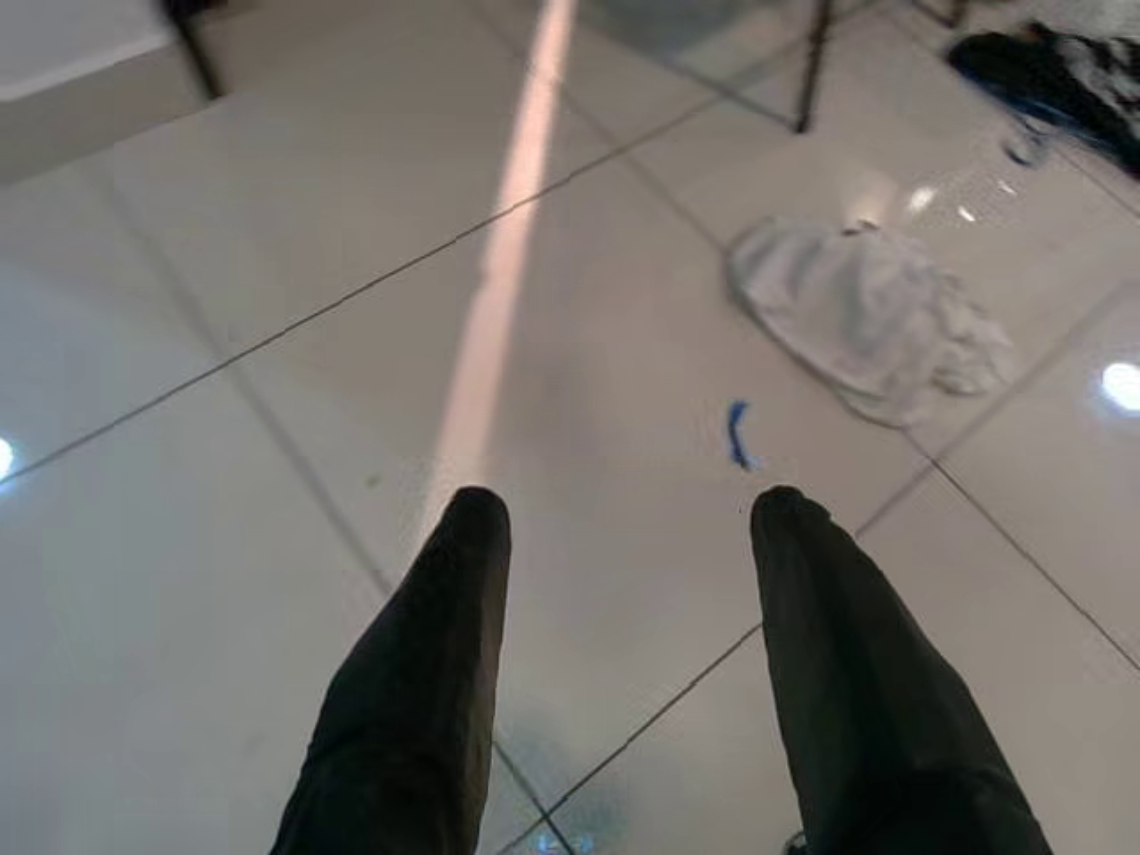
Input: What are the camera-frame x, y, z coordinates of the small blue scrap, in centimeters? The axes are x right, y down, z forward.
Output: (18.1, 3.2, 80.5)
